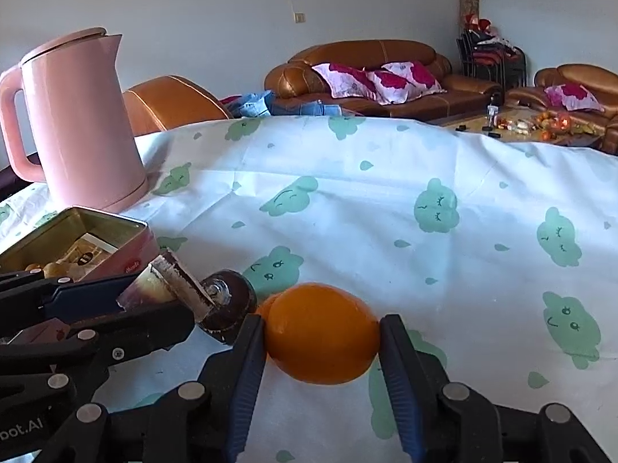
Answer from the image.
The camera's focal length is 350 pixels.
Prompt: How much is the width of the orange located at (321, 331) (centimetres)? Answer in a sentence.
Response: The breadth of the orange located at (321, 331) is about 3.7 centimetres.

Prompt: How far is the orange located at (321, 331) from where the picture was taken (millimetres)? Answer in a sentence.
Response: Along the camera's viewing axis, the orange located at (321, 331) is 106 millimetres out.

